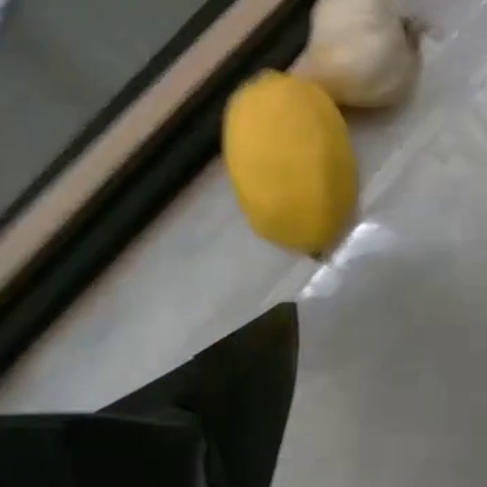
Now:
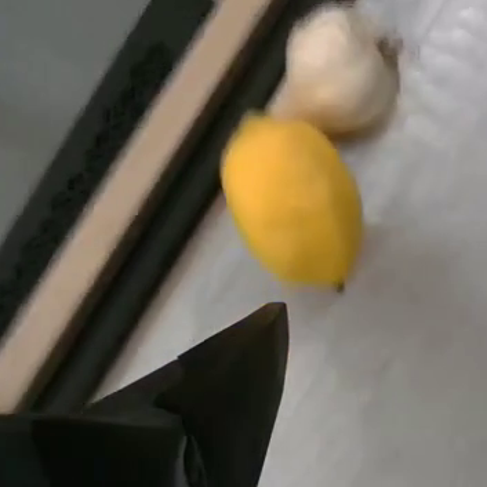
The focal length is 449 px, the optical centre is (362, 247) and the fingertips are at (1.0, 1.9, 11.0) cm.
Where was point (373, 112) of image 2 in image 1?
[387, 88]
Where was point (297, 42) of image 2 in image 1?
[322, 4]
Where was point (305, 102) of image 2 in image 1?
[321, 65]
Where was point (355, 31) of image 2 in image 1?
[381, 0]
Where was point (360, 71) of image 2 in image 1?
[380, 40]
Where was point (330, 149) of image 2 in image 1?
[337, 119]
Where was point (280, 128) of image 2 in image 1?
[289, 82]
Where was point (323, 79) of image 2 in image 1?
[341, 42]
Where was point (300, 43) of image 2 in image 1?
[324, 5]
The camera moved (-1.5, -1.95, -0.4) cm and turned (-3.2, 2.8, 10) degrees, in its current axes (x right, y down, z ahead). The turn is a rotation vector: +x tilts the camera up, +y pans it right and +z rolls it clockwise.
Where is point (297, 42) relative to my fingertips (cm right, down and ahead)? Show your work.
Match in image 1: (322, 4)
Lens distortion: small
Corrected for the turn = (322, 4) rotated by (3.2, -2.8, -10) degrees = (253, -18)
Disparity in y = -18 - 42 = -60 px
Pixels from centre = -18 - 247 = -265 px
Depth = (focal length * move down - pixels from centre * move ahead) / disparity = (449 * (-1.95) - (-265) * (-0.4)) / (-60) = (-875.55 - 106) / (-60) = -981.55 / (-60) = 16.4 cm
Right of the camera = (x - centre x) * depth / focal length = (297 - 362) * 16.4 / 449 = -2.4 cm
Down from the camera = (y - centre y) * depth / focal length = (42 - 247) * 16.4 / 449 = -7.5 cm
From the fingertips = (right, down, depth) - fingertips = (-2.4, -7.5, 16.4) - (1.0, 1.9, 11.0) = (-3.4, -9.4, 5.4) cm
If I closed now, would that point be between the fingertips? no
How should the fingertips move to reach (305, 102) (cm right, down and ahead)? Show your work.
Match in image 1: (321, 65)
Lens distortion: small
Corrected for the turn = (321, 65) rotated by (3.2, -2.8, -10) degrees = (263, 46)
Disparity in y = 46 - 102 = -56 px
Pixels from centre = 46 - 247 = -201 px
Depth = (focal length * move down - pixels from centre * move ahead) / disparity = (449 * (-1.95) - (-201) * (-0.4)) / (-56) = (-875.55 - 80.4) / (-56) = -955.95 / (-56) = 17.1 cm
Right of the camera = (x - centre x) * depth / focal length = (305 - 362) * 17.1 / 449 = -2.2 cm
Down from the camera = (y - centre y) * depth / focal length = (102 - 247) * 17.1 / 449 = -5.5 cm
From the fingertips = (right, down, depth) - fingertips = (-2.2, -5.5, 17.1) - (1.0, 1.9, 11.0) = (-3.2, -7.4, 6.1) cm
If I closed now, would that point be between the fingertips? no
